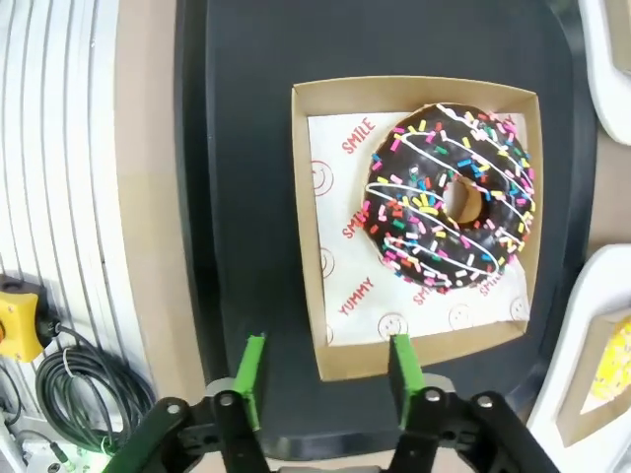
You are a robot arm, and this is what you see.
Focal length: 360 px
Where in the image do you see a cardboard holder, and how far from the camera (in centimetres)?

(355, 364), 18.1 centimetres

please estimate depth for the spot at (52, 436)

33.0 centimetres

